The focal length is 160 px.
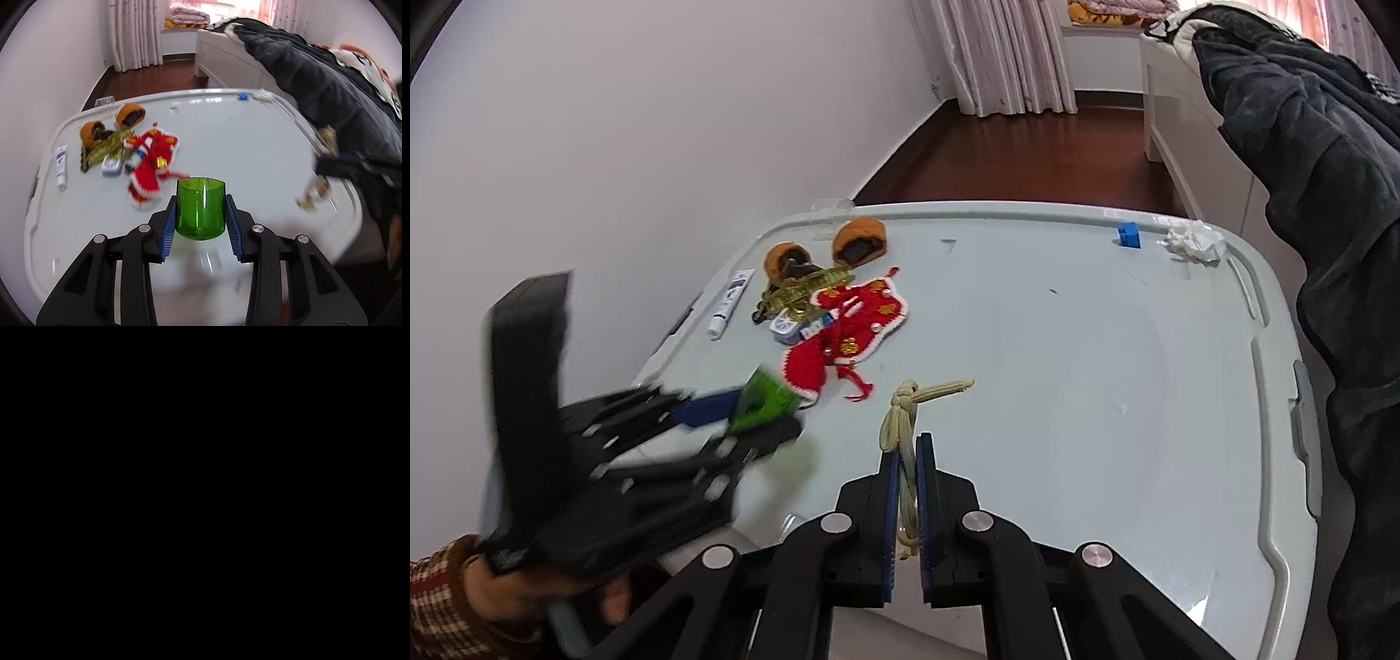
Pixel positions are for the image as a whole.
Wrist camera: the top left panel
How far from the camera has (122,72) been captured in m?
1.43

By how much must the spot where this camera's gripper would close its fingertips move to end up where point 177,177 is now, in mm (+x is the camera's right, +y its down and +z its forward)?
(-35, -15, 89)

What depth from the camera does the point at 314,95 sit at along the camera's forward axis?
306 mm

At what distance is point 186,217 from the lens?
0.339 feet

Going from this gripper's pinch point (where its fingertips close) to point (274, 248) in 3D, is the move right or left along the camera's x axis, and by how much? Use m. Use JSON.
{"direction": "right", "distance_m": 0.034}

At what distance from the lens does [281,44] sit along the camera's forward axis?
37.5 centimetres

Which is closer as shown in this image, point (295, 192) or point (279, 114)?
point (295, 192)

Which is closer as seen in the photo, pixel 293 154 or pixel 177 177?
pixel 177 177

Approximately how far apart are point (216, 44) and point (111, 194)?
1.02 metres

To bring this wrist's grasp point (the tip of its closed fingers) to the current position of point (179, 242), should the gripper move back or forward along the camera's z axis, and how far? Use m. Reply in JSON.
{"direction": "forward", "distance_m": 0.032}

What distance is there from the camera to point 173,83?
3.966 feet

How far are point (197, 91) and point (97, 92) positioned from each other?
4.106ft

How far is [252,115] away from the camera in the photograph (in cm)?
32.5

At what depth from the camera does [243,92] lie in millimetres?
353

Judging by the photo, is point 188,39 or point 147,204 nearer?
point 147,204

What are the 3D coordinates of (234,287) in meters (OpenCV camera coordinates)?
(0.037, 0.141, 0.131)

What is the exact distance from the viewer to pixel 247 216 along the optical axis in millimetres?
90

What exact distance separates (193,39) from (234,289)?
85.89 inches

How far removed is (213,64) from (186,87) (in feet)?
1.07

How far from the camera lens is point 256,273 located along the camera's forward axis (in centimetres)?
5.0

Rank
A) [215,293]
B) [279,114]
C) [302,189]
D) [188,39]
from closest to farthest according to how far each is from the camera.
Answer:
[215,293], [302,189], [279,114], [188,39]

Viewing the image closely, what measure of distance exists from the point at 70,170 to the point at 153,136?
17.4 centimetres

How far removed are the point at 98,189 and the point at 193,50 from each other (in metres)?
2.07

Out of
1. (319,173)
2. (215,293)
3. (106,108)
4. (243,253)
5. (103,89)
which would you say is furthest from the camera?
(103,89)

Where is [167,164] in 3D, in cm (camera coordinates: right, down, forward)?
(-5.2, 0.2, 22.6)

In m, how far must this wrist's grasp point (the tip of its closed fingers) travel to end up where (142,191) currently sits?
0.09

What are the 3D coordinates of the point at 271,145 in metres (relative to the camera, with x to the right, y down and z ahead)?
(0.132, -0.034, 0.272)
